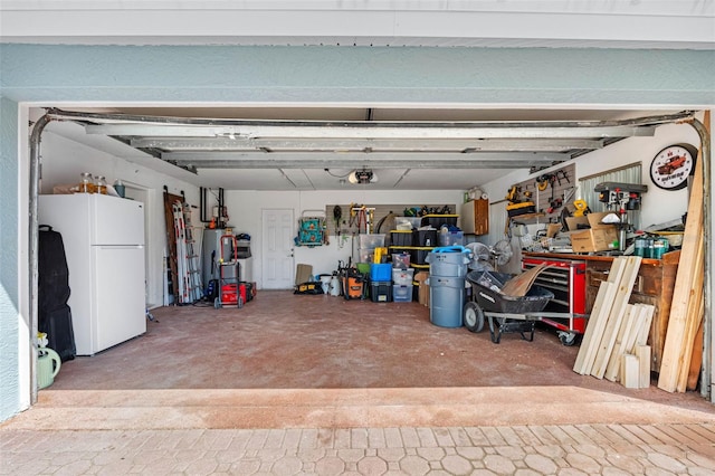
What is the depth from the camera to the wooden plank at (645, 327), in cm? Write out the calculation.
Opposite edges: (648, 304), (642, 345)
Physical size parallel to the image plane ≈ 36.7 cm
Size in the image = sqrt((648 - 642)^2 + (345 - 304)^2) = 41 px
Focal length ≈ 310 px
Depth = focal length * physical size / size in the image = 310 * 36.7 / 41 = 277.5 cm
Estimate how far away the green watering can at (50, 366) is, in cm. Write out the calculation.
Opposite edges: (47, 347), (47, 387)
Physical size parallel to the image plane ≈ 34.9 cm
Size in the image = 387 - 347 = 40 px
Depth = focal length * physical size / size in the image = 310 * 34.9 / 40 = 270.5 cm
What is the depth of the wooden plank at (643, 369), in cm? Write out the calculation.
Opposite edges: (643, 345), (643, 388)
Physical size parallel to the image plane ≈ 37.0 cm
Size in the image = 388 - 345 = 43 px
Depth = focal length * physical size / size in the image = 310 * 37.0 / 43 = 266.7 cm
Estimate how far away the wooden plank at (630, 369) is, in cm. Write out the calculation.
Opposite edges: (629, 354), (629, 388)
Physical size parallel to the image plane ≈ 29.4 cm
Size in the image = 388 - 354 = 34 px
Depth = focal length * physical size / size in the image = 310 * 29.4 / 34 = 268.1 cm
